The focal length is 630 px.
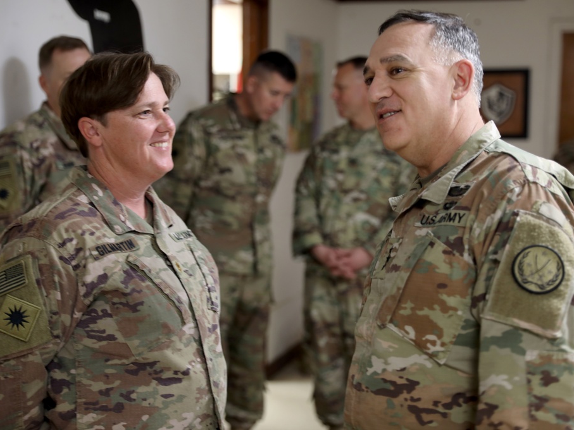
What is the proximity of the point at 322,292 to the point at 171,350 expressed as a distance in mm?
1835

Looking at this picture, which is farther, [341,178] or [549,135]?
[549,135]

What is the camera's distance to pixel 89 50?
249cm

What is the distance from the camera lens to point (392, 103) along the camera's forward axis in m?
1.38

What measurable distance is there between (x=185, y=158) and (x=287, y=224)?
1.78 meters

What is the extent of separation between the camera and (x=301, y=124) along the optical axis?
480 centimetres

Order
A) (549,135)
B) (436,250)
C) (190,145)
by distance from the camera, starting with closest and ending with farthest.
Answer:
(436,250)
(190,145)
(549,135)

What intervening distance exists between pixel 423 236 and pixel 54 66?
167 centimetres

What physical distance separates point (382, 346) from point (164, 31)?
7.60 ft

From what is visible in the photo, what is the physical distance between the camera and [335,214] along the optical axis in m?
3.25

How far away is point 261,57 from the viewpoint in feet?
10.4

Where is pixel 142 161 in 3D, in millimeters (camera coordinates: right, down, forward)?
(-366, -135, 1591)

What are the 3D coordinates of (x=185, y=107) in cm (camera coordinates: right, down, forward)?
(-53, -56, 330)

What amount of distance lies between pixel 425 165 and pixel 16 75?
1678 mm

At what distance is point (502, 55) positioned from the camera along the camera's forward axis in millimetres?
5441

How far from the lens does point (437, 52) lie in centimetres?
134

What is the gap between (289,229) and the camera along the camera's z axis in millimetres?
4750

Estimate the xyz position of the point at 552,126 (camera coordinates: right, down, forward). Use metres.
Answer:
(2.27, -0.76, 5.40)

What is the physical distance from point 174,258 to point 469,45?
0.85 metres

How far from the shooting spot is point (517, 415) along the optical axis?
3.59 ft

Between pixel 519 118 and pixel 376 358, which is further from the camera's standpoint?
pixel 519 118

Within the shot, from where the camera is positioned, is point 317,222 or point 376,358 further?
point 317,222

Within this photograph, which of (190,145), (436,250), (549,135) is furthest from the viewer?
(549,135)
